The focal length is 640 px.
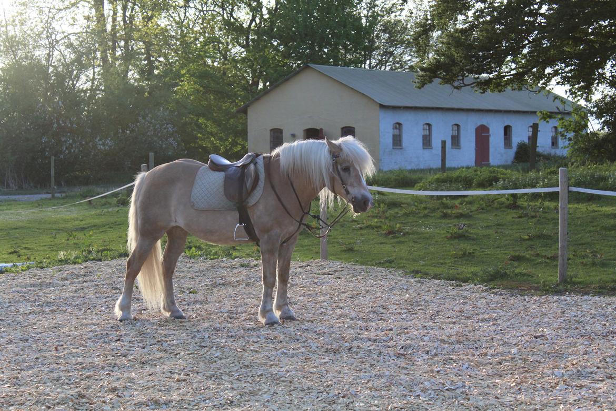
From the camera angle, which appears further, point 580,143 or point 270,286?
point 580,143

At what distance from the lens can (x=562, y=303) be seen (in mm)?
7156

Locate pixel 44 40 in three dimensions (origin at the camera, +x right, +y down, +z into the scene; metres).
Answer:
(-14.64, -9.17, 35.41)

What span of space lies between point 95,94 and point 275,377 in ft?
114

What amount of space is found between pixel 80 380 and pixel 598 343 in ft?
14.1

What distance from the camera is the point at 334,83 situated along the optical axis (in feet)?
105

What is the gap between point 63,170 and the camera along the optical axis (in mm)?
33375

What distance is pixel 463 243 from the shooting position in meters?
11.4

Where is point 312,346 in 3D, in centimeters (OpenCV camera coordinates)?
(4, 124, 560)

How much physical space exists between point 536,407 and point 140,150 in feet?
112

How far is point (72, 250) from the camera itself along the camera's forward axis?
1185 centimetres

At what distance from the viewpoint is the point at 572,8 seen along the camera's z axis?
483 inches

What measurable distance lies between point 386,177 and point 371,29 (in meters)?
23.2

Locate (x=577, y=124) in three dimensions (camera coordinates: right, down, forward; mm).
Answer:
(8213, -2481, 19438)

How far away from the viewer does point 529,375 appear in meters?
4.76

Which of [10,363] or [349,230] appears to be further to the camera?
[349,230]

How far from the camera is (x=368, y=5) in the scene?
48.9 m

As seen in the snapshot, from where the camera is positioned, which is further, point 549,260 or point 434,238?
point 434,238

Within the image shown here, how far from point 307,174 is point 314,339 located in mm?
1603

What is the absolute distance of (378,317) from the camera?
6.72 m

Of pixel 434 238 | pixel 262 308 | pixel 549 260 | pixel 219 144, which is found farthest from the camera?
pixel 219 144

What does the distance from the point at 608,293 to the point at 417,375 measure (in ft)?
13.3

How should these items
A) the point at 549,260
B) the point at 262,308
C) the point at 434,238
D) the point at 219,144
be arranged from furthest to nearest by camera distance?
the point at 219,144 > the point at 434,238 > the point at 549,260 > the point at 262,308
